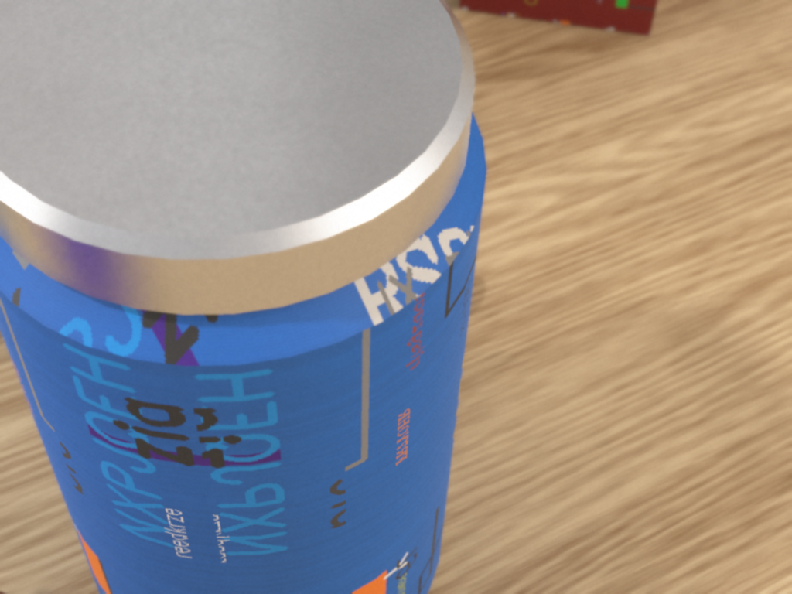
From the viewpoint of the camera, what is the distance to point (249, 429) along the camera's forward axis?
171 millimetres

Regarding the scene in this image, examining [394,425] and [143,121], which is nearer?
[143,121]

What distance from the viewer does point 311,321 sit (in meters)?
0.16

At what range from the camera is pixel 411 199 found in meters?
0.16

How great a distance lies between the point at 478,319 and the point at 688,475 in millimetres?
70

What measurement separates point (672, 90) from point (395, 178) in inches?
10.07

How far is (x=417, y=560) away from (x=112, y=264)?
0.375 feet

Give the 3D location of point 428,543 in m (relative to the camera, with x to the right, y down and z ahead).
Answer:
(0.007, 0.051, 0.242)

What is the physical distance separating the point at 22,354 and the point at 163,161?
4.4 cm

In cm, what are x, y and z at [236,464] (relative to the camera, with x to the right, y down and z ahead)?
(-2.4, 2.5, 17.8)

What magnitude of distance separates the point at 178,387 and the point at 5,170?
0.04m

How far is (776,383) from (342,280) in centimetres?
19.1

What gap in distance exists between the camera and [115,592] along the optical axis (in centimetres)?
23.5

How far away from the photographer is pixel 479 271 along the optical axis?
1.099 ft

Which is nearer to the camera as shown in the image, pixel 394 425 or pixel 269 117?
pixel 269 117

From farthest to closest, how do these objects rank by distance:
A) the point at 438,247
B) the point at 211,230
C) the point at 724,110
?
the point at 724,110
the point at 438,247
the point at 211,230

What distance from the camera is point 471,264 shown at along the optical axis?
0.19 metres

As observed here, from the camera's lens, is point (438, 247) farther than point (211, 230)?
Yes

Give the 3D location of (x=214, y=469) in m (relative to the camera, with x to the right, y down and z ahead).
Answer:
(-0.028, 0.026, 0.179)

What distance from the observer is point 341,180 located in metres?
0.15

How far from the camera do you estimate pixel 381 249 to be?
0.16 metres

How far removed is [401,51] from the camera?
0.17 metres

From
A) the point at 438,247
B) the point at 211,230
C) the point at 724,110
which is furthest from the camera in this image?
the point at 724,110
